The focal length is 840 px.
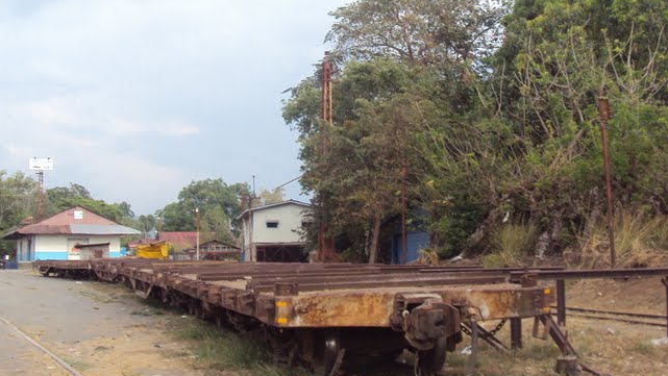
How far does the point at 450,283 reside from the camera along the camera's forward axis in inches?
323

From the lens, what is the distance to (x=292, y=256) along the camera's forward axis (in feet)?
152

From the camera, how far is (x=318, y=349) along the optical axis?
8.14 m

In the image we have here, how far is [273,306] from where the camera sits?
7053 mm

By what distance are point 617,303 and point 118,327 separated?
9.23m

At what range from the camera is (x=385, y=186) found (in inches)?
1059

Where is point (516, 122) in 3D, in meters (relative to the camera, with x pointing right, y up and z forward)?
(5.14, 1.85, 23.43)

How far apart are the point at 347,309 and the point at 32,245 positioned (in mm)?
65710

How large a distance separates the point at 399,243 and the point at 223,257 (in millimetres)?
18033

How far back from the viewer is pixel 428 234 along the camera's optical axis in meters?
27.4

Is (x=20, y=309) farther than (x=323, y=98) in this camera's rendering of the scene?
No

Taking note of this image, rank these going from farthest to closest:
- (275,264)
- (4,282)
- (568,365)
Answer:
(4,282) > (275,264) > (568,365)

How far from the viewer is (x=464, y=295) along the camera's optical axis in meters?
7.27

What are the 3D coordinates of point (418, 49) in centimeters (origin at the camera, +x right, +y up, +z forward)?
(340, 558, 3366)

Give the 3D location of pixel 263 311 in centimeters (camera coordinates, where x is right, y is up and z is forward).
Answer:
(-62, -108, 740)

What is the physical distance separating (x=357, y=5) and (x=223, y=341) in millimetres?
26321

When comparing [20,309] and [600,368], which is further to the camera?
[20,309]

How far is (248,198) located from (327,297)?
57726 millimetres

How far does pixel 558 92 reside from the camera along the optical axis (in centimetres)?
2160

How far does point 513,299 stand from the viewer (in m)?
7.50

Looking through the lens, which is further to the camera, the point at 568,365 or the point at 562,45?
the point at 562,45

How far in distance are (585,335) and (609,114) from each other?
28.4ft

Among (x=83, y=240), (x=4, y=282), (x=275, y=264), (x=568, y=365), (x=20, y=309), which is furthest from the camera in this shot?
(x=83, y=240)
